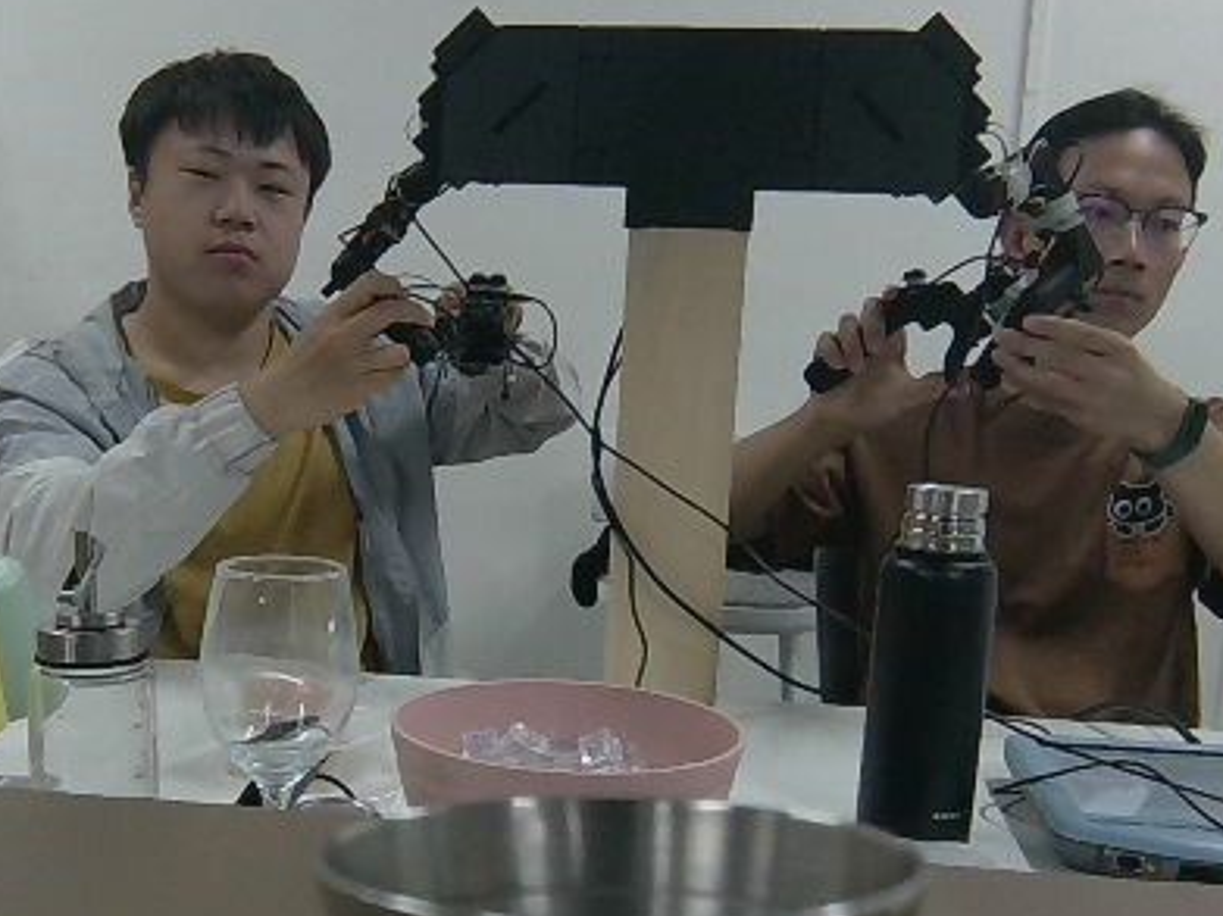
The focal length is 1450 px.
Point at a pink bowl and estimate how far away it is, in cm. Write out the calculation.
Position in the image: (683, 739)
Endpoints: (395, 744), (742, 736)
Size in the image = √((742 - 395)² + (744 - 736)²) = 347 px
Actual size ≈ 19.9 cm
Depth = focal length · actual size / size in the image = 1450 · 19.9 / 347 = 83.2 cm
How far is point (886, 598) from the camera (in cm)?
89.6
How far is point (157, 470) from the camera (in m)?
1.205
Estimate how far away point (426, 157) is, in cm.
116.8
